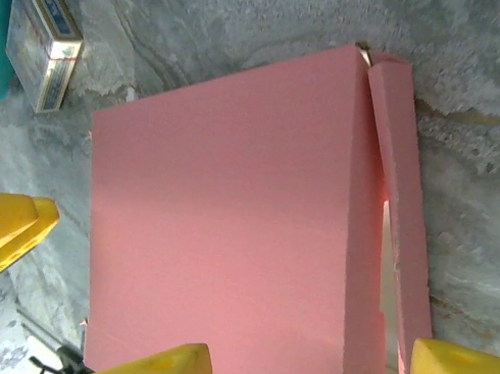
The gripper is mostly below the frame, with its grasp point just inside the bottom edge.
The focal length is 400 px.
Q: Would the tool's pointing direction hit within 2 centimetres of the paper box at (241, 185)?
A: Nope.
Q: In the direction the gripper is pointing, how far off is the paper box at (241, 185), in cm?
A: 7.3 centimetres.
